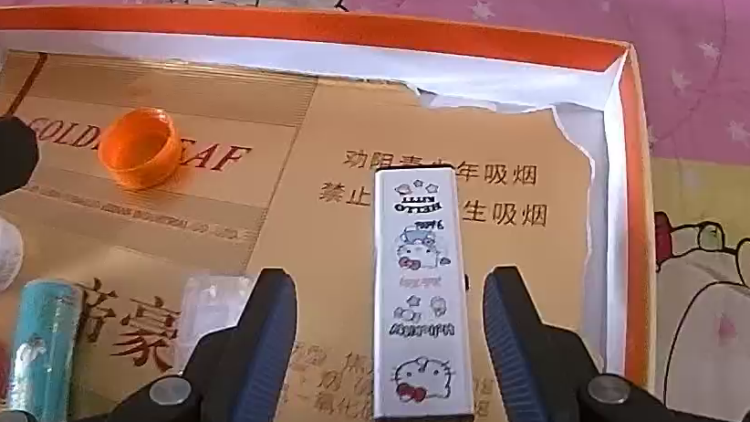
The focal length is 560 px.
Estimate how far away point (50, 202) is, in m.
0.19
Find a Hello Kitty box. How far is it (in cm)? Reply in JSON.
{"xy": [422, 338], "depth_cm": 13.7}
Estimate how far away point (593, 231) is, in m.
0.16
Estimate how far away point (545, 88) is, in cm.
18.9
